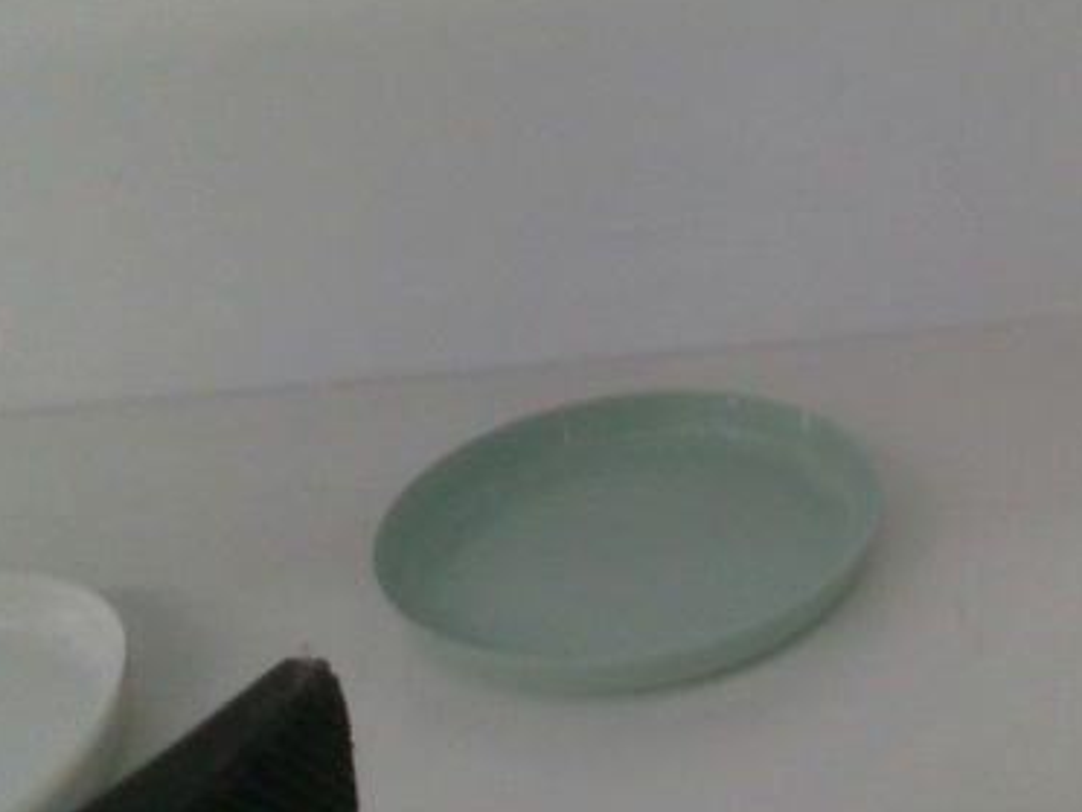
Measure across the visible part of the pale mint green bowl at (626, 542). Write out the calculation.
True size ≈ 17.9 cm
Edge pixels: (385, 591), (879, 492)
Apparent size = sqrt((879 - 385)^2 + (591 - 492)^2) = 504 px
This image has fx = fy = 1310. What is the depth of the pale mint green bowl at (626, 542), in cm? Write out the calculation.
Depth = focal length * true size / apparent size = 1310 * 17.9 / 504 = 46.5 cm
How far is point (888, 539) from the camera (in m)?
0.47
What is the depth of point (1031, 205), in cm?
60.3
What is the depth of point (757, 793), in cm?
36.6
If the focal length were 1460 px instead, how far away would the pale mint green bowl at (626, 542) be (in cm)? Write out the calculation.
Depth = focal length * true size / apparent size = 1460 * 17.9 / 504 = 51.9 cm
